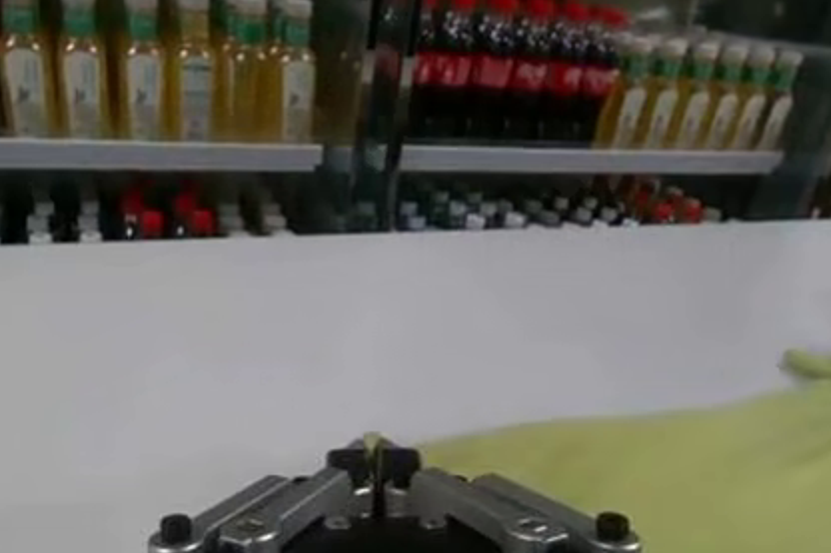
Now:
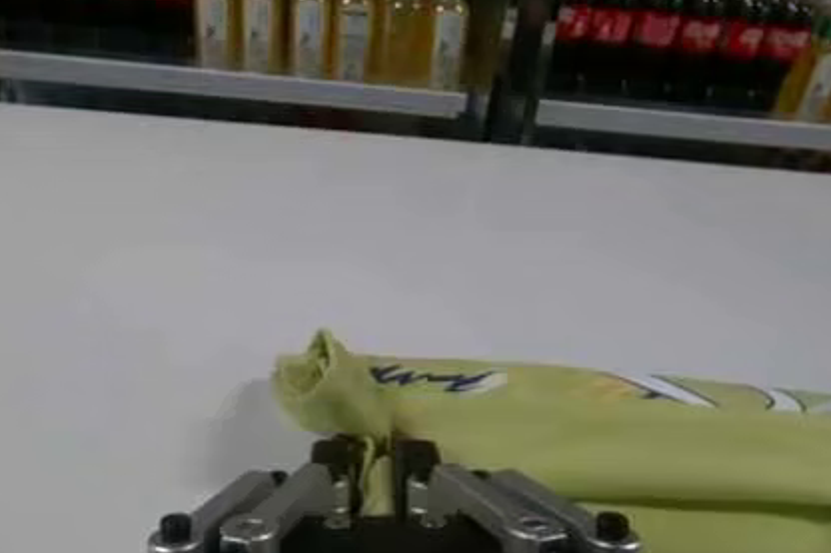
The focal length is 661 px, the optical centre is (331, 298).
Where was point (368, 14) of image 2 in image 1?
[211, 68]
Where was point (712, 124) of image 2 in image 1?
[549, 158]
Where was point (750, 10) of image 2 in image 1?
[569, 52]
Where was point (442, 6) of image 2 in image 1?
[288, 56]
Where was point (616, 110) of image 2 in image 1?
[466, 152]
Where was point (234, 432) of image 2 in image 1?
out of view
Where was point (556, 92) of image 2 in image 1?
[410, 137]
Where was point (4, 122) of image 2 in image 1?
out of view
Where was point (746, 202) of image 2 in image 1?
[683, 272]
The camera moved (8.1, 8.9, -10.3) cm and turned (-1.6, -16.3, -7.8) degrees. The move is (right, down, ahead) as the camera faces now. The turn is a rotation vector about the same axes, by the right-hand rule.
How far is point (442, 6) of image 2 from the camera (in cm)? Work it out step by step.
In image 1: (288, 56)
Lens distortion: small
Corrected for the turn = (288, 56) rotated by (1.6, 16.3, 7.8) degrees = (515, 37)
Shift in x = 515 - 442 = 73 px
Pixels from centre = 515 - 331 = 184 px
Depth = (focal length * move right - pixels from centre * move ahead) / shift = (661 * 8.1 - 184 * (-10.3)) / 73 = (5354.1 - (-1895.2)) / 73 = 7249.3 / 73 = 99.3 cm
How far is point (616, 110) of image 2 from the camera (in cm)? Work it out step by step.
In image 1: (466, 152)
Lens distortion: small
Corrected for the turn = (466, 152) rotated by (1.6, 16.3, 7.8) degrees = (705, 151)
Shift in x = 705 - 616 = 89 px
Pixels from centre = 705 - 331 = 374 px
Depth = (focal length * move right - pixels from centre * move ahead) / shift = (661 * 8.1 - 374 * (-10.3)) / 89 = (5354.1 - (-3852.2)) / 89 = 9206.3 / 89 = 103.4 cm
